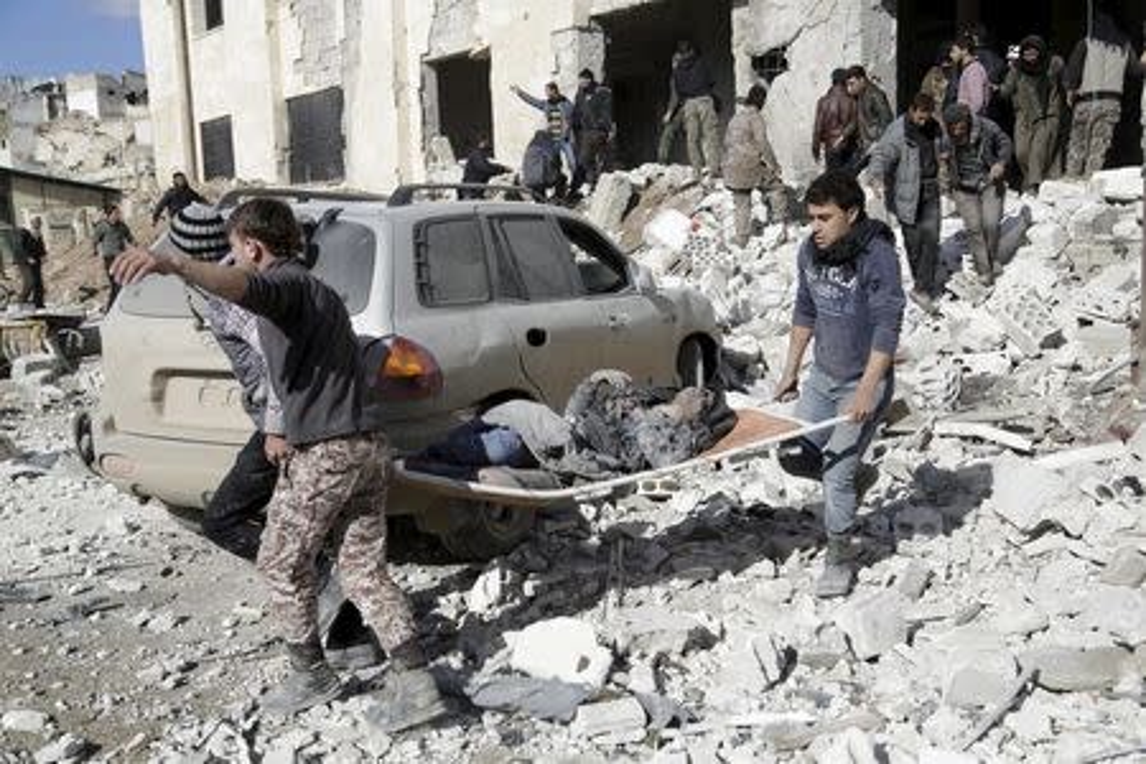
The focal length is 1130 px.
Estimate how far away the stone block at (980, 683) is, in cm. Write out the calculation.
Endpoints: (945, 678), (1016, 678)
Physical size ≈ 23.8 cm
Size in pixels = 1016 − 945 = 71 px
Depth = focal length × physical size ÷ size in pixels = 1130 × 23.8 ÷ 71 = 378.8 cm
